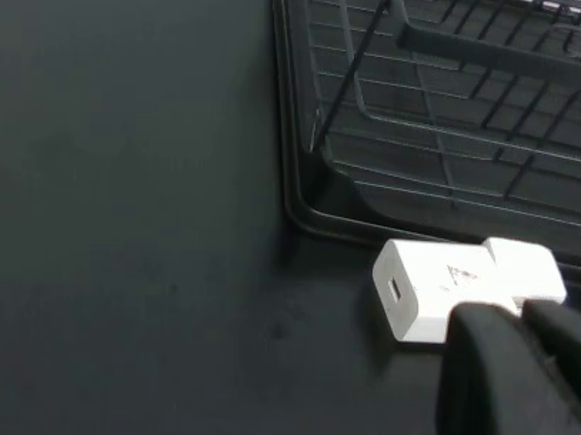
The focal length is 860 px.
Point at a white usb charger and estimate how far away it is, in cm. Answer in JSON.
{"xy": [460, 285], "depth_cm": 44.0}
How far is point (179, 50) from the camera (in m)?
0.611
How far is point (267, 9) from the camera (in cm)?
69.0
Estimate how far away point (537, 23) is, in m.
0.736
